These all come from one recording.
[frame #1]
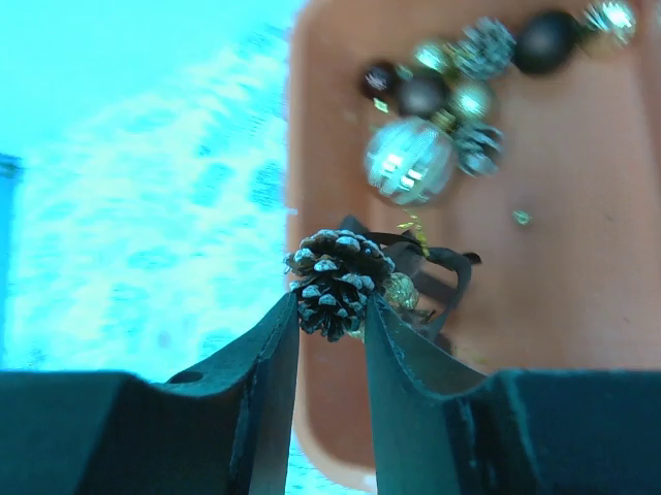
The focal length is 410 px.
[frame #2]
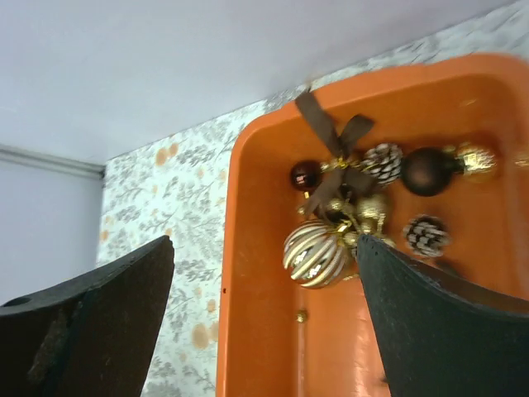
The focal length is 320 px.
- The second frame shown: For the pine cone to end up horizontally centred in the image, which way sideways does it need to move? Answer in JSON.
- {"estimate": "left"}
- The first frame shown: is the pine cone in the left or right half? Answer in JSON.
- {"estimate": "right"}
